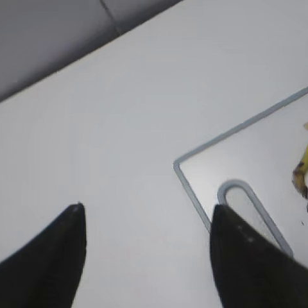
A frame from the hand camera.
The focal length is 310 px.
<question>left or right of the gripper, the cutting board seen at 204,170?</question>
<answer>Right for the cutting board seen at 204,170.</answer>
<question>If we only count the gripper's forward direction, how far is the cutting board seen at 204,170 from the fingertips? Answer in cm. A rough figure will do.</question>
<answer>Roughly 26 cm.</answer>
